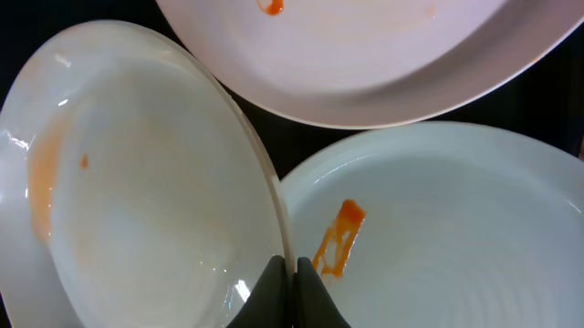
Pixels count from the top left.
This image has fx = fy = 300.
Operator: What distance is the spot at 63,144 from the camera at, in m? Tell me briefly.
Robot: Depth: 0.15 metres.
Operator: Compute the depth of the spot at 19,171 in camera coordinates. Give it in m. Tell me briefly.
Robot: Around 0.15 metres.
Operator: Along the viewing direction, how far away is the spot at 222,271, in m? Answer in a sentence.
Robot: The spot at 222,271 sits about 0.13 metres away.
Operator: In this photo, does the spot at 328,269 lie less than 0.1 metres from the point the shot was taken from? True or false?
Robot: False.
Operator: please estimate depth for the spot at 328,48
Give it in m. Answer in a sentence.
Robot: It's about 0.14 metres away.
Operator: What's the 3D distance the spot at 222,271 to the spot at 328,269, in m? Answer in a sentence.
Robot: I'd say 0.06 metres.
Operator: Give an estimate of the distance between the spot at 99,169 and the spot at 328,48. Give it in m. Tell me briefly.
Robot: Somewhere around 0.13 metres.
